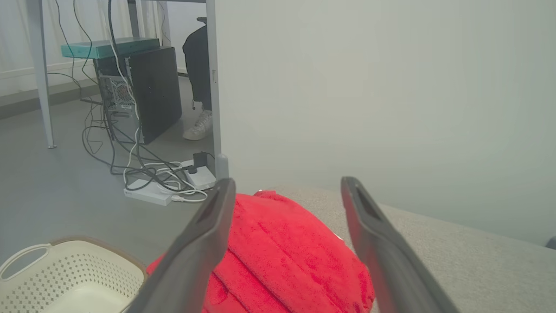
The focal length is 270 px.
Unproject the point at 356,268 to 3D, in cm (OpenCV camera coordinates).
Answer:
(7.0, 10.0, 23.0)

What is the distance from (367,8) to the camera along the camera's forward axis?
1.870 ft

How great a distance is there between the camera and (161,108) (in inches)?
62.35

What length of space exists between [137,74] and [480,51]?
4.359 ft

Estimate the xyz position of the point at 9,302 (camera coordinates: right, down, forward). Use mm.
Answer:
(-558, 303, 536)

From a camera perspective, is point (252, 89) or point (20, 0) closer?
point (252, 89)

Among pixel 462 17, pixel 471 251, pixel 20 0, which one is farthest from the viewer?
pixel 20 0

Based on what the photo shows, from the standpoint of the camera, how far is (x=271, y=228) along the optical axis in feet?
0.820

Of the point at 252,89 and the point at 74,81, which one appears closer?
the point at 252,89

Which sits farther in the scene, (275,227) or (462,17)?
(462,17)

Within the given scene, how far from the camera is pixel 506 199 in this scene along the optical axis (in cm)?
59.6

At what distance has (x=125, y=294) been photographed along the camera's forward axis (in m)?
0.645

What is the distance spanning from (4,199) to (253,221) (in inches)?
50.01

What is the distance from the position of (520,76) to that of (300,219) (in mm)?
580

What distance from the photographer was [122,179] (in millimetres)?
1168

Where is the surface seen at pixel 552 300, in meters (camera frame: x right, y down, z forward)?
(0.324, 0.171, 0.273)

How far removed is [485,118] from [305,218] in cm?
54.0

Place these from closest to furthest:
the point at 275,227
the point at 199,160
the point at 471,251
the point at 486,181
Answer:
the point at 275,227 → the point at 471,251 → the point at 486,181 → the point at 199,160

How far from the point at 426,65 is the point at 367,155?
0.822 feet

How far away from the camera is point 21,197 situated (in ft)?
3.375

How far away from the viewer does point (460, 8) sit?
1.665ft

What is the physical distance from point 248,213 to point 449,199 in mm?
608

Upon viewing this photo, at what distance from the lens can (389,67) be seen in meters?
0.595
